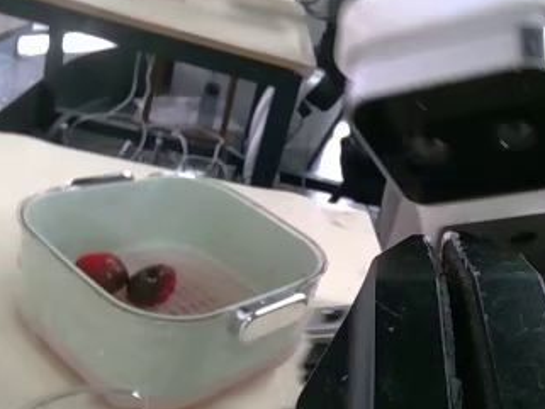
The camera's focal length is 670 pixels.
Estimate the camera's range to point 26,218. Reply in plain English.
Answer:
The camera sees point 26,218 at a depth of 38.9 centimetres.
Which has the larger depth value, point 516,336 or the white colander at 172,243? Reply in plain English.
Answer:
Checking point 516,336 against the white colander at 172,243, the farther from the camera turns out to be the white colander at 172,243.
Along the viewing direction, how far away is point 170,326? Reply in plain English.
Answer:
Point 170,326 sits 34.8 centimetres from the camera.
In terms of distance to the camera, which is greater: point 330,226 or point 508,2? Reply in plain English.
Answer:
Between point 330,226 and point 508,2, the object deeper in the scene is point 330,226.
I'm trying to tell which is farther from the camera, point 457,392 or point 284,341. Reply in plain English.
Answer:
Between point 457,392 and point 284,341, the greater distance from the camera belongs to point 284,341.
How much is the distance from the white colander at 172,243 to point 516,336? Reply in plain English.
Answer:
A straight line from the white colander at 172,243 to point 516,336 would be 44.6 centimetres long.
